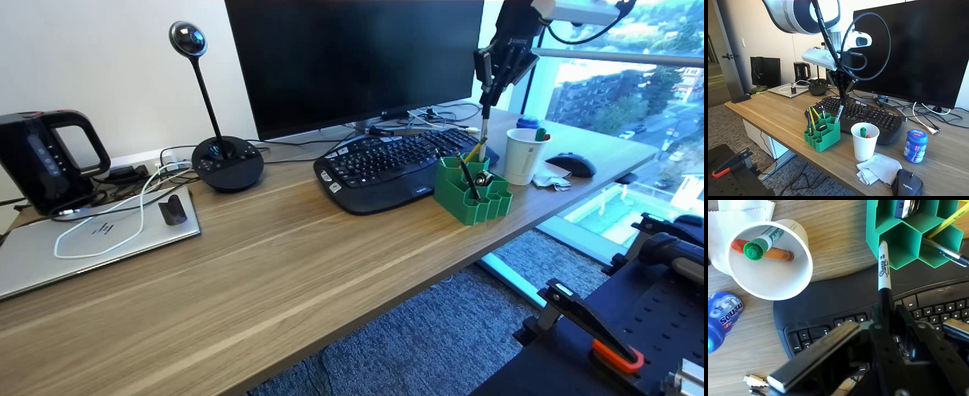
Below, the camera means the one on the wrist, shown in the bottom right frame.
If you measured from the camera, would the spot at (853, 347) or the marker @ (884, 268) be closer? That's the spot at (853, 347).
Estimate the camera's range to the spot at (725, 387). A rough figure will do. Roughly 48 cm.
What's the camera's distance to the spot at (905, 337)? A rough figure will do. Depth: 14 cm.
What's the camera depth reading for the spot at (846, 292)? A rough figure will do. Approximately 34 cm.
